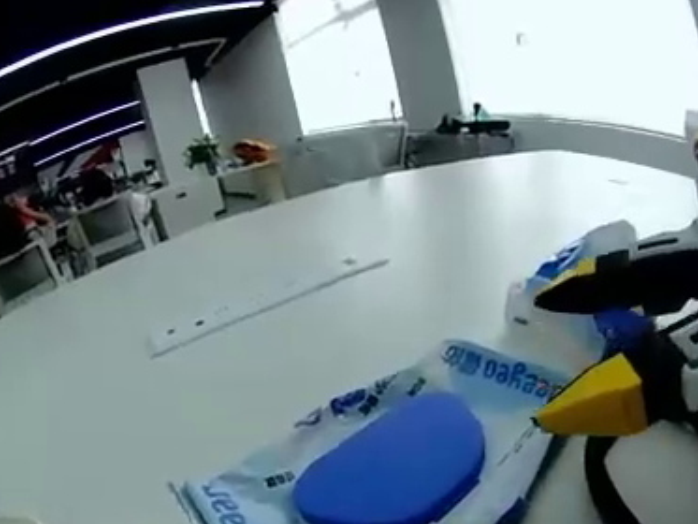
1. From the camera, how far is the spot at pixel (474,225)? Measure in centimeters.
About 60.8 cm from the camera.
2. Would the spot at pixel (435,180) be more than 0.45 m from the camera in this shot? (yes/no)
Yes.
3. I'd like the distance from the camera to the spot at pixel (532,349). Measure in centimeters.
Roughly 28.1 cm from the viewpoint.
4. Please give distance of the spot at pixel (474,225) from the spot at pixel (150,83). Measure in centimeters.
approx 496.8 cm
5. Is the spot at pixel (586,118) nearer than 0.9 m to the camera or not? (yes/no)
No.
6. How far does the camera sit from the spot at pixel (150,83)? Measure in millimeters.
Roughly 4185 mm.
